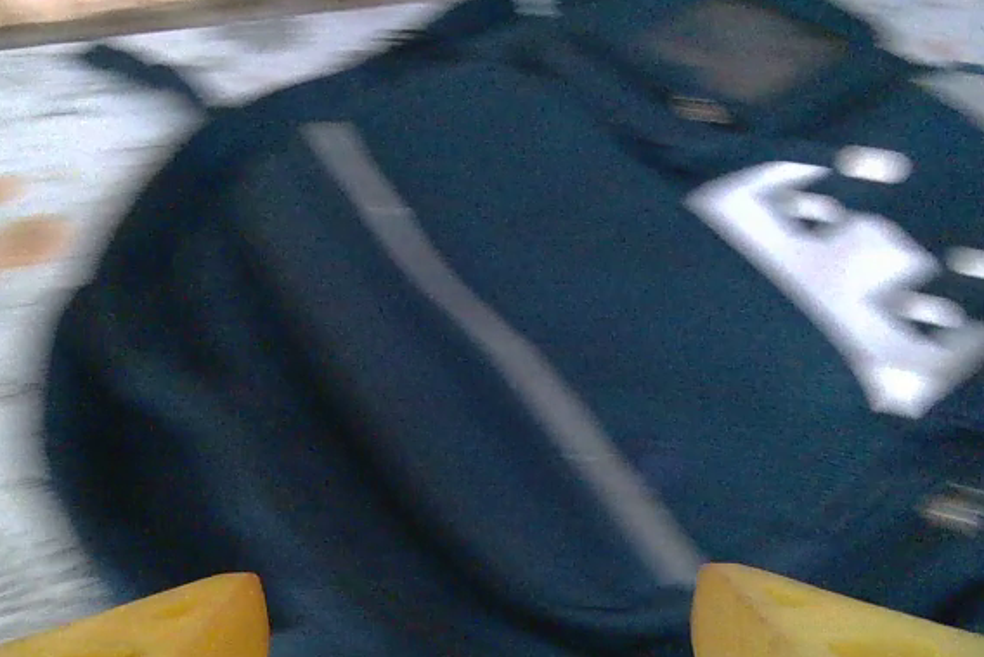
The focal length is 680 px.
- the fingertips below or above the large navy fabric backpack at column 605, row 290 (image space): Below.
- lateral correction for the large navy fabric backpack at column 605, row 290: Right.
